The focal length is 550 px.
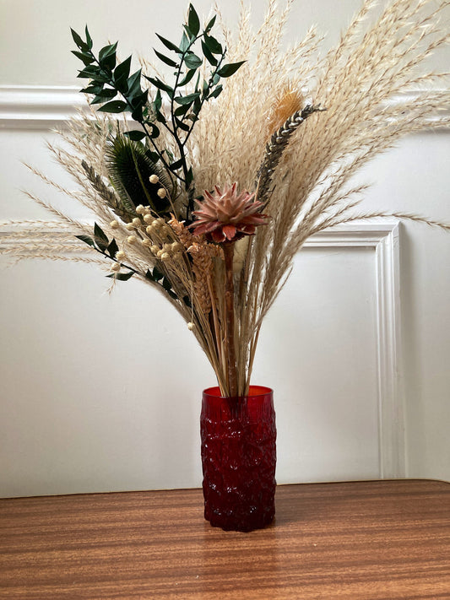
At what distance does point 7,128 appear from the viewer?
3.40 feet

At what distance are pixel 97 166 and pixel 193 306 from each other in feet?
0.78

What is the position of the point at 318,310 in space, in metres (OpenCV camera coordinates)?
(0.18, 0.02, 1.08)

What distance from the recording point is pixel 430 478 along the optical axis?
105 cm

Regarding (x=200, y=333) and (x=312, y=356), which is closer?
(x=200, y=333)

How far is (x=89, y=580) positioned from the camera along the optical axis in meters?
0.67

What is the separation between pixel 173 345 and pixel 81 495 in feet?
1.02

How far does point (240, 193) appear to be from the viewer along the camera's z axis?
725 millimetres

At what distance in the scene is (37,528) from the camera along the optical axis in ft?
2.72

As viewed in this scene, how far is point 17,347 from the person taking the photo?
1.04 metres

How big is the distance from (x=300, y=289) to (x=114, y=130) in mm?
479

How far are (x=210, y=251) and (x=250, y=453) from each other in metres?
0.29

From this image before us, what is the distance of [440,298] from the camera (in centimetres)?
109

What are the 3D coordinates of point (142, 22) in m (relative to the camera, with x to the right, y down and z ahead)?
(-0.16, -0.53, 1.05)

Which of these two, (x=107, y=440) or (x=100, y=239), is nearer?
(x=100, y=239)

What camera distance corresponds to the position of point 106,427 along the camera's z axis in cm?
105

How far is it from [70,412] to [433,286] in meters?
0.75

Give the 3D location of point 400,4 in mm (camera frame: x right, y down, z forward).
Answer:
(223, -375, 702)

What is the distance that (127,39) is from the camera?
3.44 feet

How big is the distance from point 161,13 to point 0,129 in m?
0.38

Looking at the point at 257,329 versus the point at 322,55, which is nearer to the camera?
the point at 257,329
